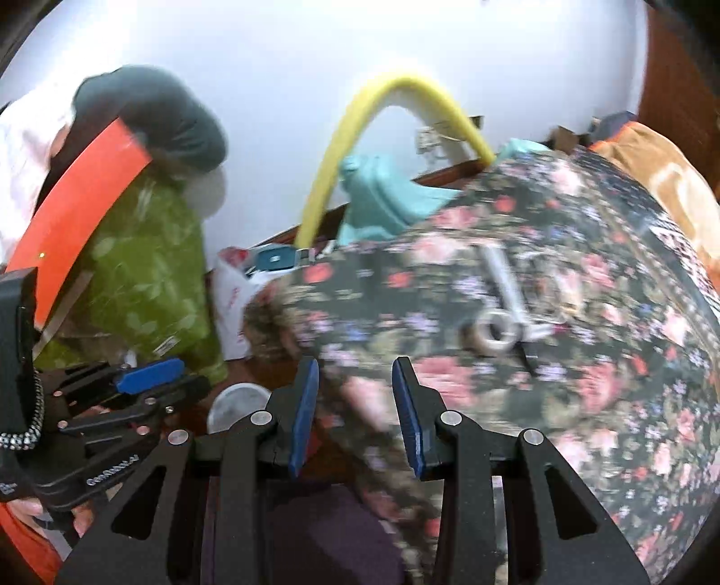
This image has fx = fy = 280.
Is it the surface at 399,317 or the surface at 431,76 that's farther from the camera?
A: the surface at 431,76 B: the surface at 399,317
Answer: A: the surface at 431,76
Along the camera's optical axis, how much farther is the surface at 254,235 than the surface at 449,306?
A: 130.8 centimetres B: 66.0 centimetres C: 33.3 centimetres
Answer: B: 66.0 centimetres
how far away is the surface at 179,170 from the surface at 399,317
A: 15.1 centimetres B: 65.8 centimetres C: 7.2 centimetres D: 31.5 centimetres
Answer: B: 65.8 centimetres
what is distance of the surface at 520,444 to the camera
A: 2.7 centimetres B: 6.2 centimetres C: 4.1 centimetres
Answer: B: 6.2 centimetres
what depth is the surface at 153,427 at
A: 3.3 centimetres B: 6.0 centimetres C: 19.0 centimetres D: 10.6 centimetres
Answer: D: 10.6 centimetres
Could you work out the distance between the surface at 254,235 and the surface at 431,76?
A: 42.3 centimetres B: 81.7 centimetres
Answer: B: 81.7 centimetres
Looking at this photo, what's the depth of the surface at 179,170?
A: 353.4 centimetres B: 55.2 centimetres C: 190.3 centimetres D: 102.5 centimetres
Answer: B: 55.2 centimetres
